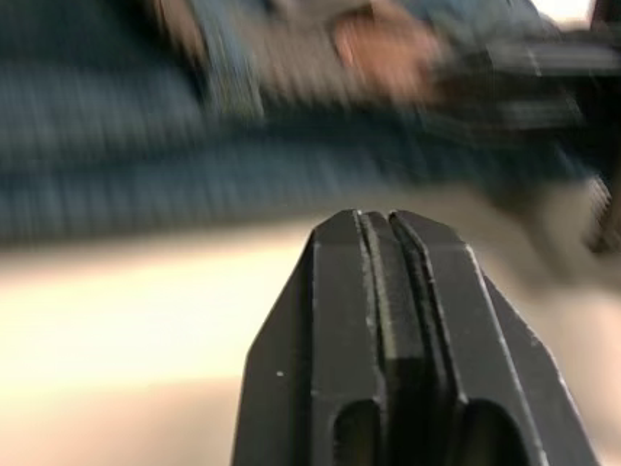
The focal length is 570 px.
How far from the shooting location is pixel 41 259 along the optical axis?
118 mm

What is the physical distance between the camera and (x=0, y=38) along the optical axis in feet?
0.42

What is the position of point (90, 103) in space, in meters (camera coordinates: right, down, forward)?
(-0.049, -0.029, 0.130)

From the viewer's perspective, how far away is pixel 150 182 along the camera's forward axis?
13.6 centimetres

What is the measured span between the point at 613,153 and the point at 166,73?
5.91 inches

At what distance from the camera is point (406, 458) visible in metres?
0.07

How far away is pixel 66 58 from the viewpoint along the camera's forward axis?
0.13 m

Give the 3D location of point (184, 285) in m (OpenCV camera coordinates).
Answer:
(-0.028, 0.012, 0.131)

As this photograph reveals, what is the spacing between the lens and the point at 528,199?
23.5cm

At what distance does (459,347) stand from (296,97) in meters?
0.11

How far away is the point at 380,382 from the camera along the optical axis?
2.37 inches

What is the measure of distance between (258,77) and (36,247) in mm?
69

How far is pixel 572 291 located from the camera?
223 mm

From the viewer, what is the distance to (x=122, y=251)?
127 millimetres

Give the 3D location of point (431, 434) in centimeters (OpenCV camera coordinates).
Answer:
(1.3, 2.2, 6.3)

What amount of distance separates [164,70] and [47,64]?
1.05 inches

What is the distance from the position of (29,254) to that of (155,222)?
0.03 meters

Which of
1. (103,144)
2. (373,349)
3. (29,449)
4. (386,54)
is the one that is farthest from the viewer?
(386,54)

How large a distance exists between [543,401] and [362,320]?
0.02 meters

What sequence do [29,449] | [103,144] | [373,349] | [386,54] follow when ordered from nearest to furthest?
[373,349] < [29,449] < [103,144] < [386,54]

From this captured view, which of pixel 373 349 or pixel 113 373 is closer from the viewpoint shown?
pixel 373 349

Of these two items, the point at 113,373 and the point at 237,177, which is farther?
the point at 237,177

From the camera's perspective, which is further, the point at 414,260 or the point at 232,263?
the point at 232,263
